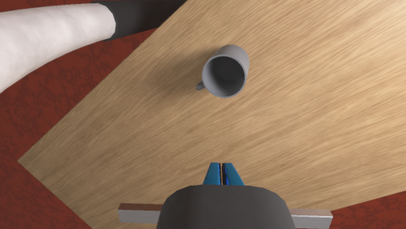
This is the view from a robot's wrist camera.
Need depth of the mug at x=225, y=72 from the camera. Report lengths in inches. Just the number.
20.8
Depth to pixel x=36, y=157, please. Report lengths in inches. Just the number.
33.8
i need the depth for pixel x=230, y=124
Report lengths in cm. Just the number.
59.2
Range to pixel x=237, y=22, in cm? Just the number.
47.6
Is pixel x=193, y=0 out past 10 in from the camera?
yes
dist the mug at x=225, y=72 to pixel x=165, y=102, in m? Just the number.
0.188
